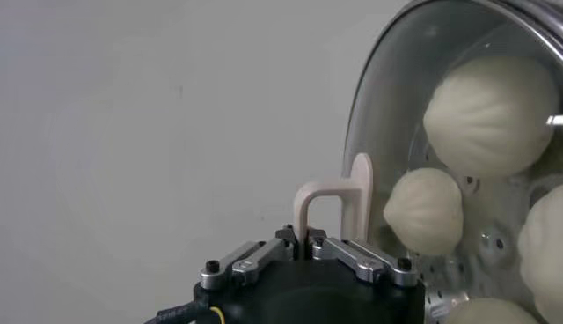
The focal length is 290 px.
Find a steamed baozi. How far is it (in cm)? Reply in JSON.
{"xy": [484, 311], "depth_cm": 17.4}
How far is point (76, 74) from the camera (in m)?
0.486
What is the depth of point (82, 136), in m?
0.498
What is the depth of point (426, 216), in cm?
23.2
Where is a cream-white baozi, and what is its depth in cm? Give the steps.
Position in the image: (423, 214)
Endpoints: (423, 168), (423, 253)
Size in pixels = 253 - 168 = 85 px
True size ≈ 7.2 cm
Distance from the camera = focal length · true size / size in pixels = 290 · 7.2 / 85 = 24.6 cm
